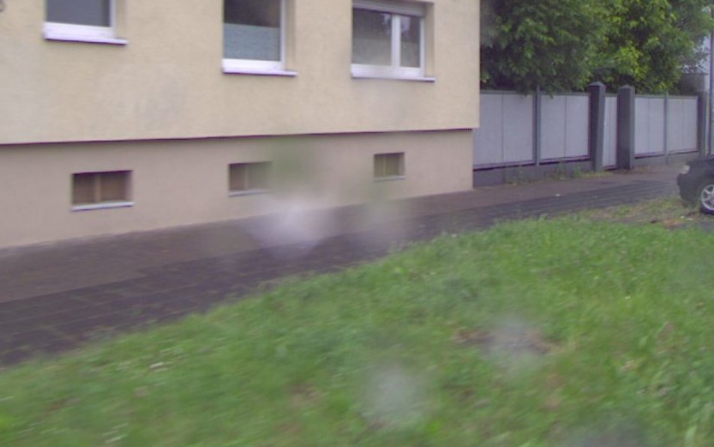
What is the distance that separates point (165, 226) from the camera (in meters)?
10.4

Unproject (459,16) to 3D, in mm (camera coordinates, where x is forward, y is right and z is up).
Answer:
(14539, 1784, 3458)

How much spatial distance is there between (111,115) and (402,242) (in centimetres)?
359

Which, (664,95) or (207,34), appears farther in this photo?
(664,95)

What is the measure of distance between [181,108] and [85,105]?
1.32m

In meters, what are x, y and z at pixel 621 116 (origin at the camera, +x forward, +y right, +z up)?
(20.56, 6.46, 2.51)

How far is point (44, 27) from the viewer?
8926 millimetres

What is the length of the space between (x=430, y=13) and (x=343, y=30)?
236 centimetres

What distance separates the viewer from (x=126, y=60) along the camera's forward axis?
977cm

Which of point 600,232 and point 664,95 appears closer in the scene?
point 600,232

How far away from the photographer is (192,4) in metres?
10.3

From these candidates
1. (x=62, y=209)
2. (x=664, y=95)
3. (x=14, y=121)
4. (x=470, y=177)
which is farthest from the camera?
(x=664, y=95)

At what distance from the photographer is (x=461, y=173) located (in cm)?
1517

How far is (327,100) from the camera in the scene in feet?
40.5

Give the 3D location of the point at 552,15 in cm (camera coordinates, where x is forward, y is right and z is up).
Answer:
(1569, 369, 376)

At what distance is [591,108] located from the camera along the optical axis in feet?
62.3

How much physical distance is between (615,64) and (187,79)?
14.9m

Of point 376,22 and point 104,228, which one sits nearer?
point 104,228

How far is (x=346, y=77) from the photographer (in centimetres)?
1256

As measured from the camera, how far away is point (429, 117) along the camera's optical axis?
46.4 ft

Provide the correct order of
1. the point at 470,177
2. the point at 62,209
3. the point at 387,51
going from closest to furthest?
the point at 62,209
the point at 387,51
the point at 470,177

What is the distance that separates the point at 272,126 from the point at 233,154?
0.71 m

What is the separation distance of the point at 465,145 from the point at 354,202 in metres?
3.18
